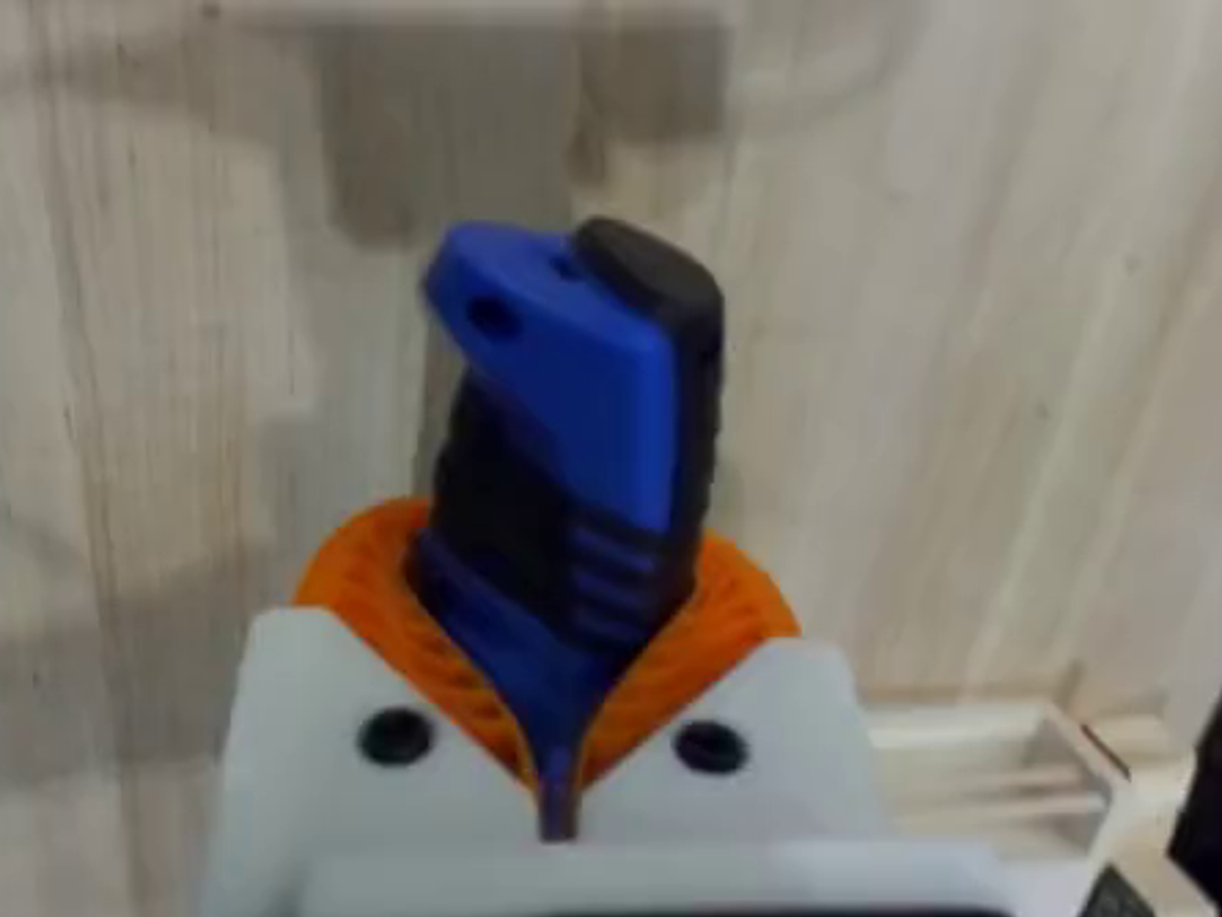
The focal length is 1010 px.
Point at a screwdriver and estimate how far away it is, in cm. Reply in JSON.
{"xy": [572, 413], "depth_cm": 15.6}
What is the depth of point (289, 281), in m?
0.280
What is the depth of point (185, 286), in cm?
27.5
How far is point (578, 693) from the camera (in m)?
0.169
